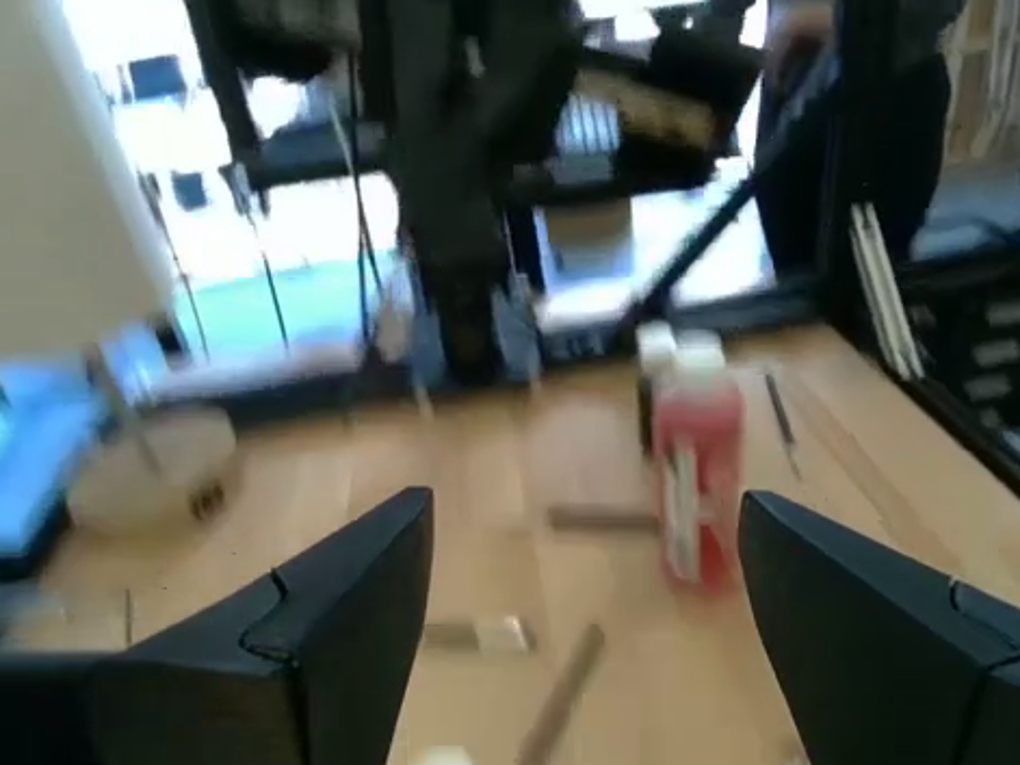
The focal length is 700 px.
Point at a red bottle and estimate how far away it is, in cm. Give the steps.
Location: (698, 404)
Opposite edges: (655, 462), (739, 462)
Size in the image = 739 - 655 = 84 px
Actual size ~ 4.6 cm
Depth = focal length * actual size / size in the image = 700 * 4.6 / 84 = 38.3 cm
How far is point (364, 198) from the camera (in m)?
1.027
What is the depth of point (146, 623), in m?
0.486
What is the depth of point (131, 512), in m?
0.541
